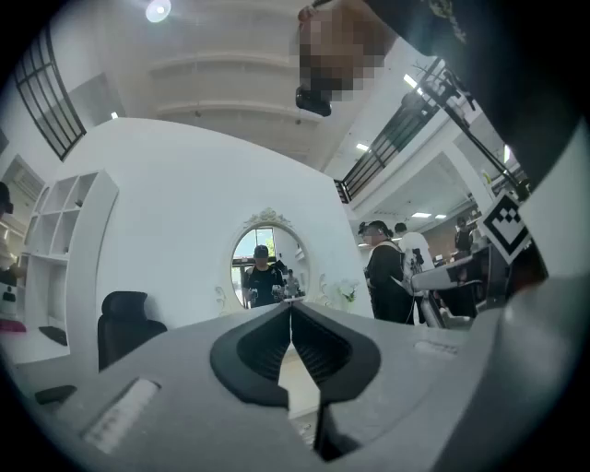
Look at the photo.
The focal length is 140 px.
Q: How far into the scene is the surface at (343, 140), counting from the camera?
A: 3.649 meters
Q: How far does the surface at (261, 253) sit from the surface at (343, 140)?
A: 4.467 meters
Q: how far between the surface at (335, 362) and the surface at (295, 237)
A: 0.849 meters
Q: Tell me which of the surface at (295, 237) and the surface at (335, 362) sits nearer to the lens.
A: the surface at (335, 362)
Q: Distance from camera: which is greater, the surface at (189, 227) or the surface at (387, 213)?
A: the surface at (387, 213)
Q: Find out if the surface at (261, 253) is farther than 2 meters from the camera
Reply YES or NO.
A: NO
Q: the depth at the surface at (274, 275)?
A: 0.813 meters
